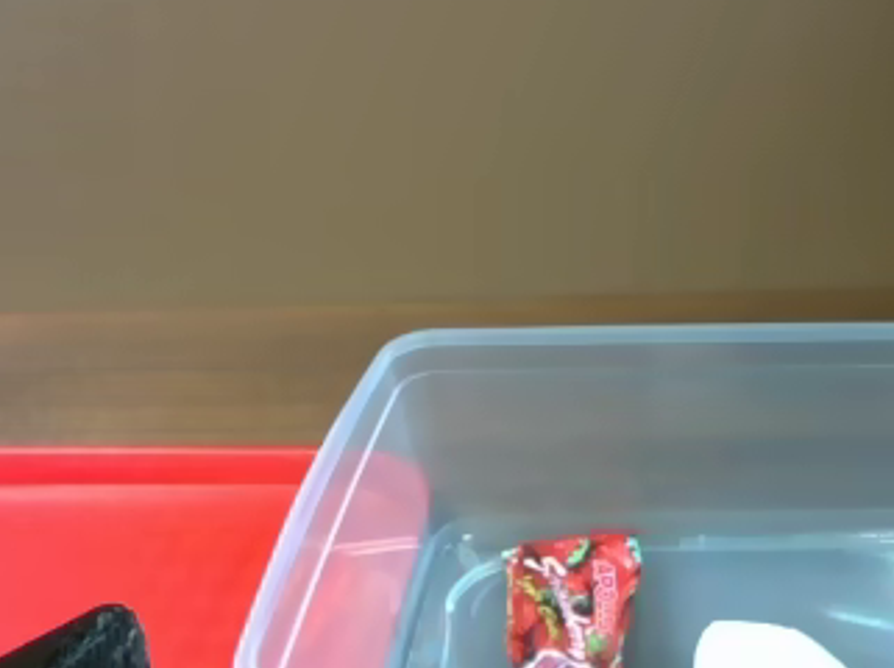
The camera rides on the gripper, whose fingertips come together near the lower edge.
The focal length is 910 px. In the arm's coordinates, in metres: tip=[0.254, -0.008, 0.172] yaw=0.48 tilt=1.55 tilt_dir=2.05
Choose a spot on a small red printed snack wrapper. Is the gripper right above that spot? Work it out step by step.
Small red printed snack wrapper: at (569, 616)
Spot straight below the gripper: below the picture
Gap right in the picture ≈ -0.009 m
Gap up in the picture ≈ 0.184 m
Picture right, in the arm's axes = (cos(yaw), sin(yaw)) = (cos(0.48), sin(0.48)) = (0.887, 0.462)
Picture up, in the arm's axes = (-sin(yaw), cos(yaw)) = (-0.462, 0.887)
Move = gap right × picture right + gap up × picture up = -0.009 × (0.887, 0.462) + 0.184 × (-0.462, 0.887) = (-0.093, 0.159) m
Target = tip + move = (0.254, -0.008) + (-0.093, 0.159) = (0.161, 0.151) m
Length of the move = √((-0.093)² + 0.159²) = 0.184 m
Lined up (within 0.02 m)? 0.184 ≥ 0.02, so no
